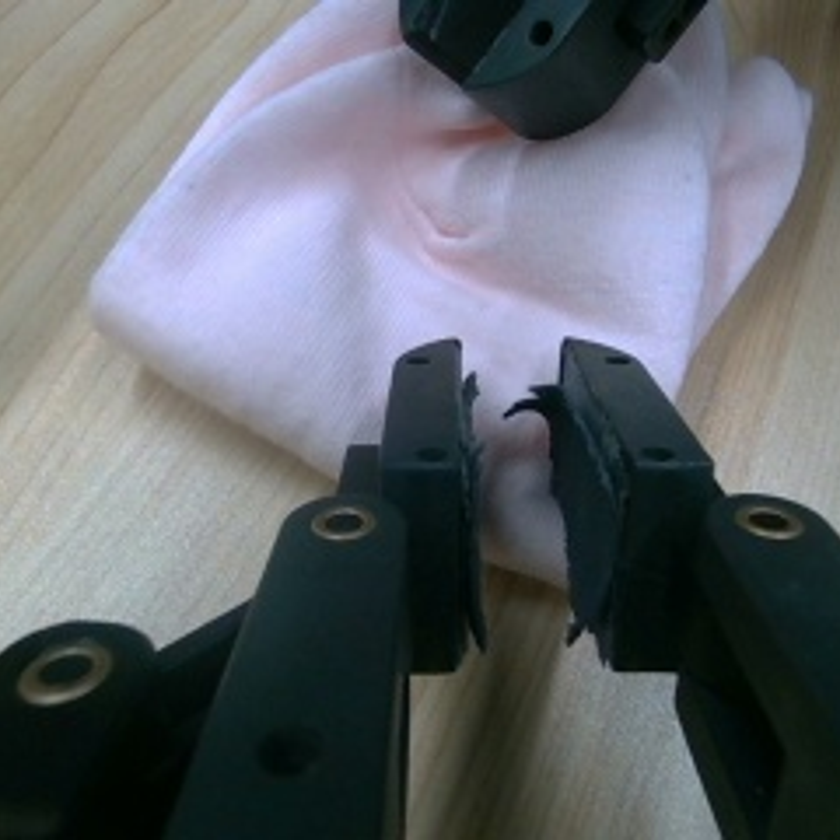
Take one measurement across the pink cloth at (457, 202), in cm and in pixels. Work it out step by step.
Real span ≈ 7.7 cm
Opposite edges: (243, 75), (697, 345)
Span in the image = √((697 - 243)² + (345 - 75)²) = 528 px
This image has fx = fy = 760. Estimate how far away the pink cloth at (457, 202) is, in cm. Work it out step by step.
Depth = focal length × real span / span in the image = 760 × 7.7 / 528 = 11.1 cm
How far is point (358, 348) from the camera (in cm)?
10.3
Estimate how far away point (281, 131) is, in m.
0.107
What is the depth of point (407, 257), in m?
0.109
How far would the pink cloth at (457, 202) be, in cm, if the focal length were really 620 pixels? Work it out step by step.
Depth = focal length × real span / span in the image = 620 × 7.7 / 528 = 9.0 cm
